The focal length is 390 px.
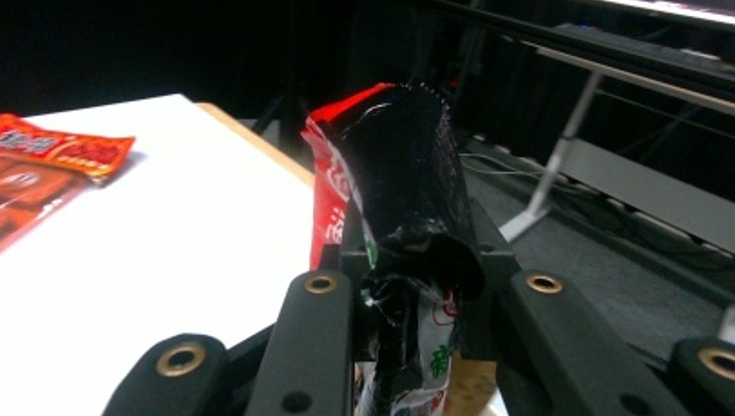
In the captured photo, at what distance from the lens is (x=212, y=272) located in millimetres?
381

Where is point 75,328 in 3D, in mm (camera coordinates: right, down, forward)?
(-233, 96, 314)

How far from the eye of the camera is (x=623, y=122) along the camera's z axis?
1582 mm

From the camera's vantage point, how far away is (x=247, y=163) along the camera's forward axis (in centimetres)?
54.7

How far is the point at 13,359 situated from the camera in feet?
0.94

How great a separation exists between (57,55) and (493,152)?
73.92 inches

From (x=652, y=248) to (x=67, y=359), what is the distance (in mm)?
1967

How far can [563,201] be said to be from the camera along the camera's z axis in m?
1.82

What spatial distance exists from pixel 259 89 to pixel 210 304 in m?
1.43

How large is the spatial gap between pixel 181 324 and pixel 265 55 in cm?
144.8

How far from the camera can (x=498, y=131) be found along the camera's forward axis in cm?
216.4

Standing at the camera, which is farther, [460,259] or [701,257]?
[701,257]

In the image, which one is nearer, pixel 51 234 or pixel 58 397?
pixel 58 397

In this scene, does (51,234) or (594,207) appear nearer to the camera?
(51,234)

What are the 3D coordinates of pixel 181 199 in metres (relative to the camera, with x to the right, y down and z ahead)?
(-0.218, -0.010, 0.464)

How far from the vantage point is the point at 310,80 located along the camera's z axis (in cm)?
164.7

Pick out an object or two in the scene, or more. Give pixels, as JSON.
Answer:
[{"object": "crumpled packet", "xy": [399, 179]}]

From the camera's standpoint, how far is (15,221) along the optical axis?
0.38m
